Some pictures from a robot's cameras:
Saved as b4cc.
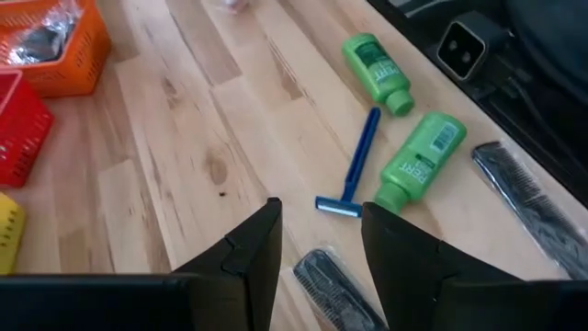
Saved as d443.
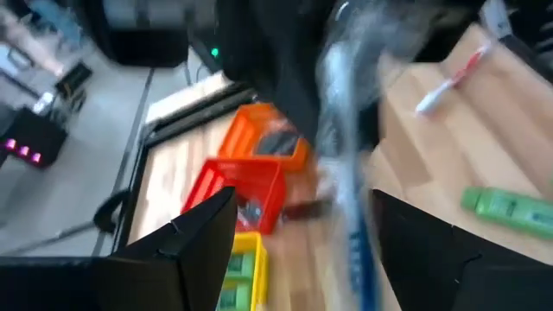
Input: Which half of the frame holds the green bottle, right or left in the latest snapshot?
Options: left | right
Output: right
